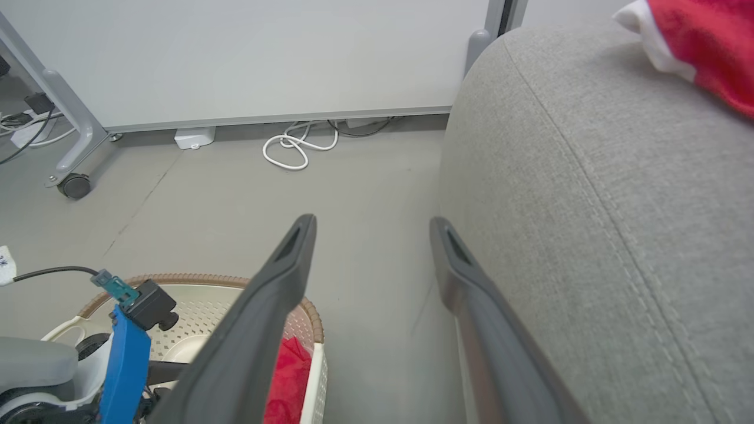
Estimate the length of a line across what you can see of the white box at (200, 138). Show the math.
Physical span: about 9.8 cm
Endpoints: (175, 140), (214, 137)
Span in pixels = sqrt((214 - 175)^2 + (140 - 137)^2) = 39 px
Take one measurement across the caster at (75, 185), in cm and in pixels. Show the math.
Physical span: about 6.5 cm
Endpoints: (65, 195), (87, 175)
Span in pixels = sqrt((87 - 65)^2 + (195 - 175)^2) = 30 px
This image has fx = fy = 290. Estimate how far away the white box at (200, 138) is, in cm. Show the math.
Distance from the camera = focal length * physical span / span in pixels = 290 * 9.8 / 39 = 72.9 cm
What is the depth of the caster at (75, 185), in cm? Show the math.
Distance from the camera = focal length * physical span / span in pixels = 290 * 6.5 / 30 = 62.8 cm
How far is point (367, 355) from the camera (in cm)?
41.1
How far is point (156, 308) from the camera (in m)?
0.238
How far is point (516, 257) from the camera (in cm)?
17.5
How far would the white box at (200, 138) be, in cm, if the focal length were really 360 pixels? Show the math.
Distance from the camera = focal length * physical span / span in pixels = 360 * 9.8 / 39 = 90.5 cm
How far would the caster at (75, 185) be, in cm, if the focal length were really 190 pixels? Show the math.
Distance from the camera = focal length * physical span / span in pixels = 190 * 6.5 / 30 = 41.2 cm
